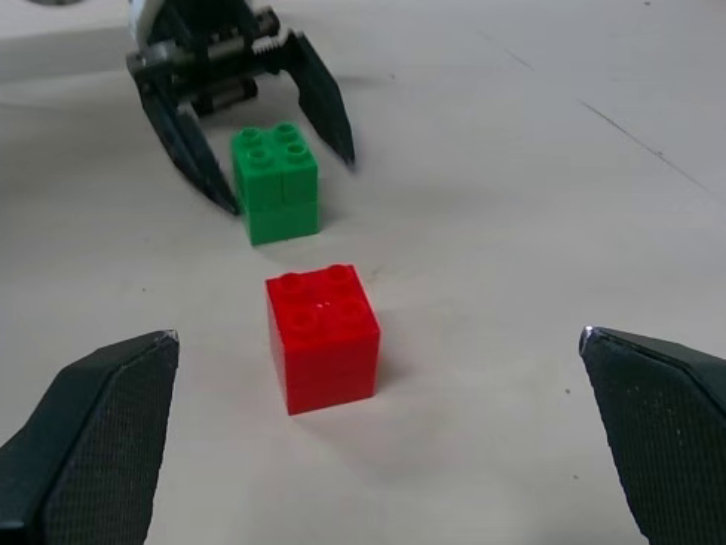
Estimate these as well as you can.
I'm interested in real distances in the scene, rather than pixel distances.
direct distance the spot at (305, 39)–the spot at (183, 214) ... 11.1 cm
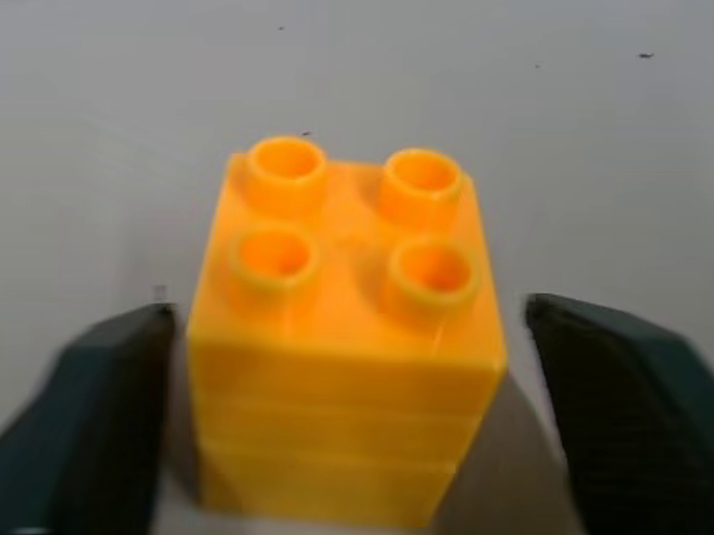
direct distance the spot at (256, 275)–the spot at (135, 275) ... 4.8 cm
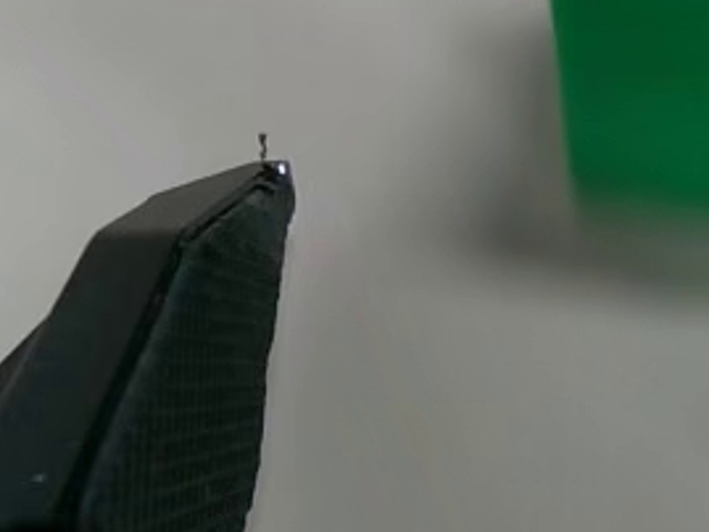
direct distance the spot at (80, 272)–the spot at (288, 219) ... 3.1 cm
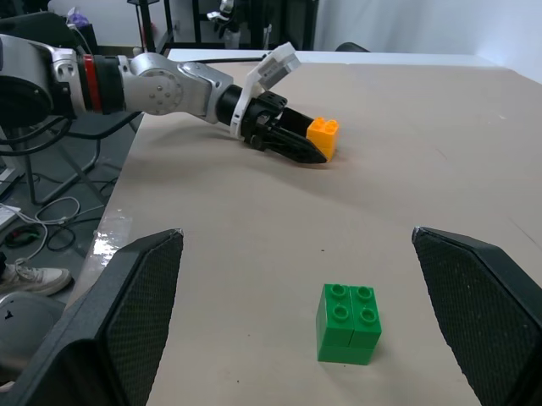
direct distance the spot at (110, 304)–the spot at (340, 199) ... 29.4 cm
